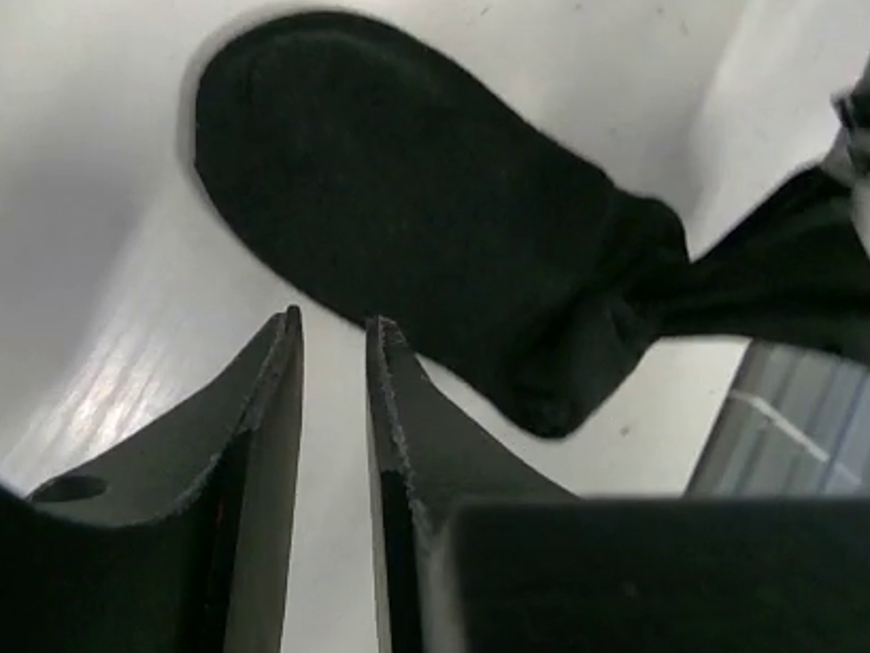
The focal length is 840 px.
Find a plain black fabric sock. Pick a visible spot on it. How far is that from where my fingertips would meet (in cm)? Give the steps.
Where the fingertips would meet: pixel (333, 334), depth ≈ 14.9 cm
Plain black fabric sock: pixel (386, 186), depth ≈ 26.1 cm
Forward = object depth - fingertip depth = 26.1 - 14.9 = 11.2 cm
Right of the fingertips ≈ 1.2 cm
Down from the fingertips ≈ -3.3 cm
Distance = sqrt(forward^2 + right^2 + down^2) = sqrt(11.2^2 + 1.2^2 + (-3.3)^2) = 11.7 cm
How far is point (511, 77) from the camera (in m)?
0.289
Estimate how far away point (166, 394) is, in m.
0.232
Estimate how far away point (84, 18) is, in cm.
21.9
